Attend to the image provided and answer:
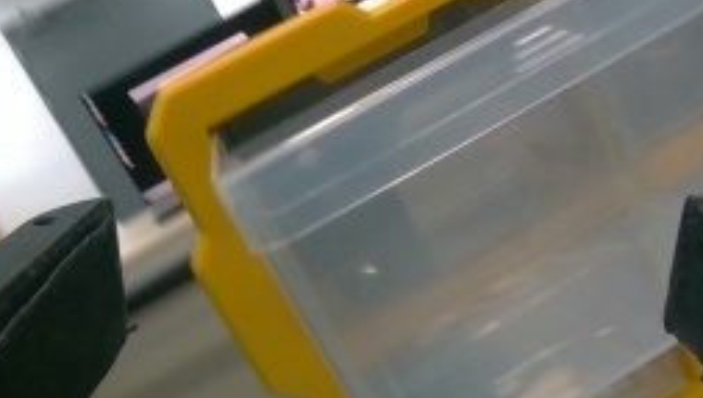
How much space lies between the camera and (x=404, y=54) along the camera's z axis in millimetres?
200

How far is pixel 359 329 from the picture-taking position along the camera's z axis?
20.1 cm

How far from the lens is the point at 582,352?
0.761 ft

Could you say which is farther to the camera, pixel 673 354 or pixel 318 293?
pixel 673 354

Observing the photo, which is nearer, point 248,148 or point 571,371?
point 248,148

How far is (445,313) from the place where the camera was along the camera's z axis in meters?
0.211

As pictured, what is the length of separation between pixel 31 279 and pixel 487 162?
6.31 inches

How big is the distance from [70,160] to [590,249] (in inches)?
146.55

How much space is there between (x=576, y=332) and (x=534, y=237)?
4.4 centimetres

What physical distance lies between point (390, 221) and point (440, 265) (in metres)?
0.024

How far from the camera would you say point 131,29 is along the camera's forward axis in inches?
137.17

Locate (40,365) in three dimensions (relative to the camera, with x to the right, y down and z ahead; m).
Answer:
(-0.038, 0.020, 0.072)

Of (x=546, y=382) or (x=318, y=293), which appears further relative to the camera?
(x=546, y=382)

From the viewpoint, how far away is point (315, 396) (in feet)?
0.643

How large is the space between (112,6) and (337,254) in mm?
3717

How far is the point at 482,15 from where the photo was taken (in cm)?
20.8

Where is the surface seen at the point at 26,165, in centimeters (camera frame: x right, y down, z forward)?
(-188.3, -19.4, 342.4)

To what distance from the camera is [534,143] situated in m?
0.209

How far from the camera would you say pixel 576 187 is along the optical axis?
0.214 meters

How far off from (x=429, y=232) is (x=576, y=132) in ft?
0.204

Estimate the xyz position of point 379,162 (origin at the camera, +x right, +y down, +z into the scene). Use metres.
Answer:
(0.007, -0.009, 0.155)
